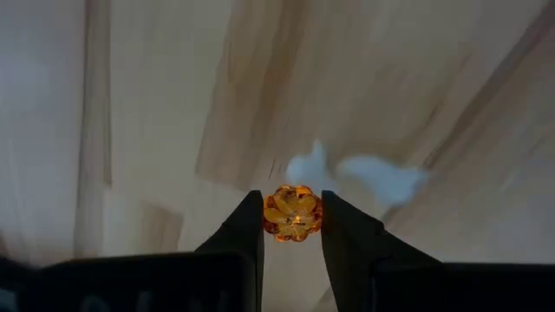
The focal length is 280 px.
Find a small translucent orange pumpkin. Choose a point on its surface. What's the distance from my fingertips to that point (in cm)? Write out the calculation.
Where the fingertips would meet: at (305, 207), depth ~ 11.0 cm
Small translucent orange pumpkin: at (293, 204), depth ~ 9.7 cm
Ahead = object depth - fingertip depth = 9.7 - 11.0 = -1.3 cm
Right of the fingertips ~ -0.5 cm
Down from the fingertips ~ -0.3 cm
Total distance = sqrt(ahead**2 + right**2 + down**2) = sqrt((-1.3)**2 + (-0.5)**2 + (-0.3)**2) = 1.4 cm
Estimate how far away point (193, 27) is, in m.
0.101
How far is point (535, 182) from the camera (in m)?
0.114
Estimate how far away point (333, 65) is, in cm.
10.1
